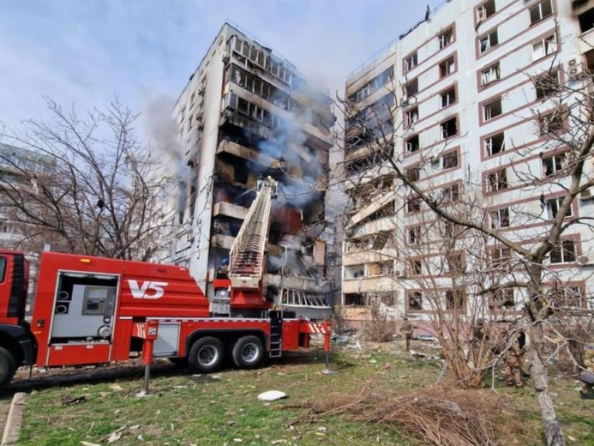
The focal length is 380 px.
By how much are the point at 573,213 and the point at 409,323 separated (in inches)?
411

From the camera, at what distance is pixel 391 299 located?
69.1 ft

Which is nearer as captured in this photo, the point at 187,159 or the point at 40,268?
the point at 40,268

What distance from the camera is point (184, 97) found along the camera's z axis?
121ft

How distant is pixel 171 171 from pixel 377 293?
1890cm

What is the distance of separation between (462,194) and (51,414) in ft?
30.9

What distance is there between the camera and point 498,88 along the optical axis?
74.5ft

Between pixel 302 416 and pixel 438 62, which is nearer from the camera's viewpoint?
pixel 302 416

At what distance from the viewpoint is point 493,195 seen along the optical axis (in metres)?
10.1

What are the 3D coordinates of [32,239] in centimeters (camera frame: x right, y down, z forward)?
(-1011, 64, 1419)

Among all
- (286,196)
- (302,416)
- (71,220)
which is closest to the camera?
(302,416)

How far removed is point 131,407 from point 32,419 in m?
1.26

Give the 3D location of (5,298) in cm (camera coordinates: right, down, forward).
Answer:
(-505, 131, 642)

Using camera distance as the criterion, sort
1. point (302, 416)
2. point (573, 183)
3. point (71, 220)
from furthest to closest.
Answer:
point (71, 220) → point (302, 416) → point (573, 183)

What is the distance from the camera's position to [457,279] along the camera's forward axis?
8.90 metres

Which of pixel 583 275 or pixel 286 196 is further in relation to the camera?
pixel 583 275

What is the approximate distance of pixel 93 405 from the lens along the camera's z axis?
18.8 ft

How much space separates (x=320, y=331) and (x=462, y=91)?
2118 cm

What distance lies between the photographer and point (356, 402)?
17.5 ft

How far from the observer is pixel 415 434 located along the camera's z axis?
4565 millimetres

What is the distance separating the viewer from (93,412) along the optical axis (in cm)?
536

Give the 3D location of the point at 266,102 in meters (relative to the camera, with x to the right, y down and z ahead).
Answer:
(-2.47, -9.56, 30.14)

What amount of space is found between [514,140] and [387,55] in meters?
15.1
